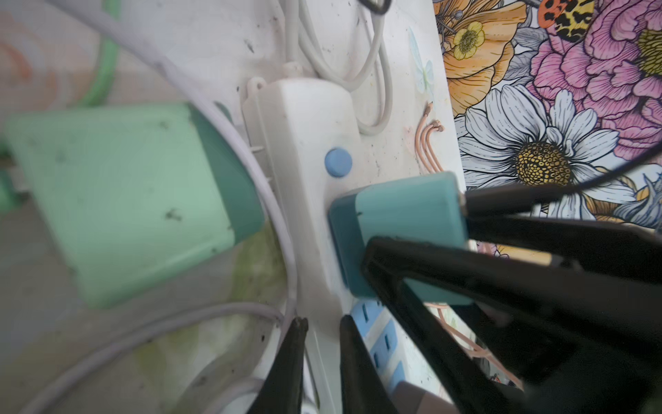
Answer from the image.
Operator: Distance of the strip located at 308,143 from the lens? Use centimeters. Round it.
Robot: Maybe 10 centimeters.
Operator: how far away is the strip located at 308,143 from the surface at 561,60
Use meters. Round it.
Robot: approx 0.59 meters
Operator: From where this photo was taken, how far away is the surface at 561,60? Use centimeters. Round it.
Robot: I'd estimate 42 centimeters.
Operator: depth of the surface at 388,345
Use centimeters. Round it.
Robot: It's 12 centimeters away.
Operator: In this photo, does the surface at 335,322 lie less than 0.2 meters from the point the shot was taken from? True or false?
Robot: True.
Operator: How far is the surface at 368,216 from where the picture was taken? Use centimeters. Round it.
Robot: It's 8 centimeters away.
